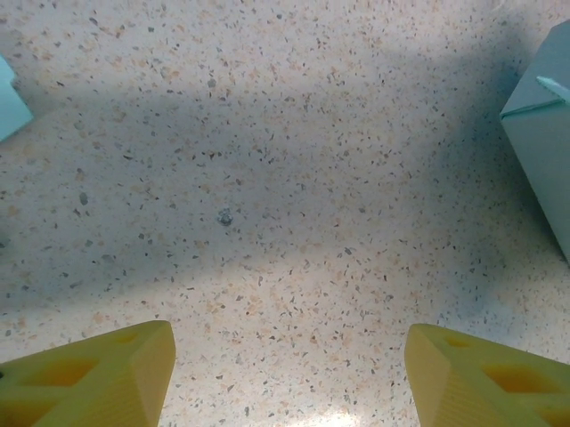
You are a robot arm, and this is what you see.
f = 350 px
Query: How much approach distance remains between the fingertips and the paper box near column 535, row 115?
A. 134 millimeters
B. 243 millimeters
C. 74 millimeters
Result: A. 134 millimeters
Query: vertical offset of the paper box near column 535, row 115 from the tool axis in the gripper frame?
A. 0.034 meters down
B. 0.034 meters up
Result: B. 0.034 meters up
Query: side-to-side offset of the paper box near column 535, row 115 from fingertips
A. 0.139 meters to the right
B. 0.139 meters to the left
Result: A. 0.139 meters to the right
